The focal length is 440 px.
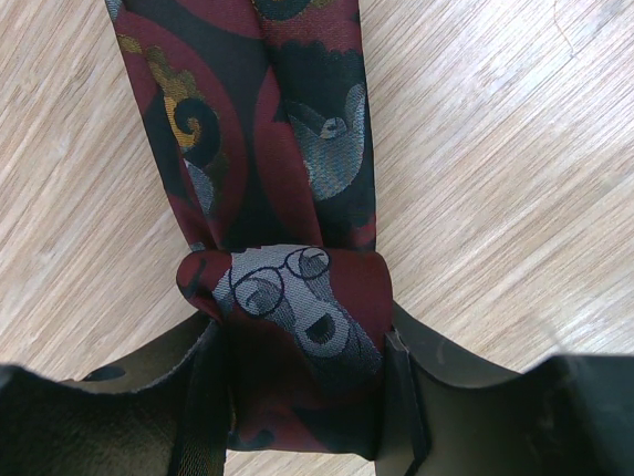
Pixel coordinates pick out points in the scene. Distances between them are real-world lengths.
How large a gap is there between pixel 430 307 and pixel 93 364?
132mm

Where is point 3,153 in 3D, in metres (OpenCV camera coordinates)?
(-0.103, -0.028, 0.140)

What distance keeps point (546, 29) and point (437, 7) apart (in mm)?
31

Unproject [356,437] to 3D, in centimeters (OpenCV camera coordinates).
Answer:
(1.0, 5.0, 11.0)

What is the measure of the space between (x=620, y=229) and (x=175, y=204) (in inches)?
5.62

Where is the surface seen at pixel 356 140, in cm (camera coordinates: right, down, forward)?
(1.2, -2.9, 12.7)

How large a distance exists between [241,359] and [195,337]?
1.8 cm

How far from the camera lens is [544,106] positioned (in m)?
0.126

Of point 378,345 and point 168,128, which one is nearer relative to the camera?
point 378,345

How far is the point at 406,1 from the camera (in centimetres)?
11.8

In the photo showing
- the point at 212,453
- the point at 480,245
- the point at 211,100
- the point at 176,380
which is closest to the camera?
the point at 176,380

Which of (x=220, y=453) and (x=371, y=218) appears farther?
(x=371, y=218)

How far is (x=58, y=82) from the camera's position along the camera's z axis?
5.12 inches

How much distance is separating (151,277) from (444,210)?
0.341 ft

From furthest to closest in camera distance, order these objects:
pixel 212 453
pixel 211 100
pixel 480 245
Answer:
pixel 480 245
pixel 211 100
pixel 212 453

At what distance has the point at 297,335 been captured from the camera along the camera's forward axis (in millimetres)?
101

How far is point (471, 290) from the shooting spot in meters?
0.150

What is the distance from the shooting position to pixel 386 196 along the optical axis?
5.48 inches

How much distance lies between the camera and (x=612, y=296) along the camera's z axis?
0.148m

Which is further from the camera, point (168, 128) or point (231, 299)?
point (168, 128)

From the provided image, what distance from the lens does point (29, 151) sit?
139 millimetres

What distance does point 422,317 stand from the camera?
6.11 inches

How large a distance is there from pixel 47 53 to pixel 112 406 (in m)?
0.122
